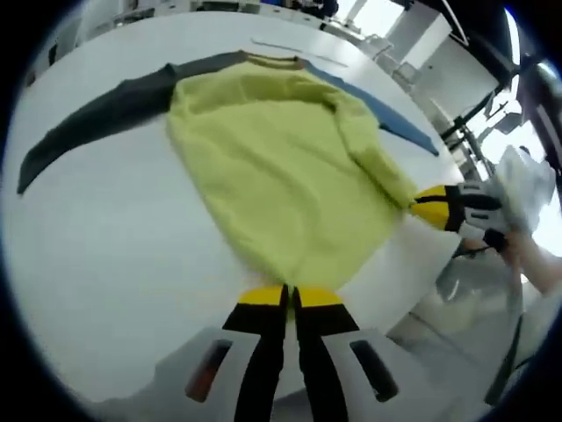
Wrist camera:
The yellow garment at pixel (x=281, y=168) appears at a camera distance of 17.2 centimetres.
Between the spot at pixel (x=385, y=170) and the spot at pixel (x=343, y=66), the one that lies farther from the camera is the spot at pixel (x=343, y=66).
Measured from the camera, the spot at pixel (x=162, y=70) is 17.6 centimetres away.
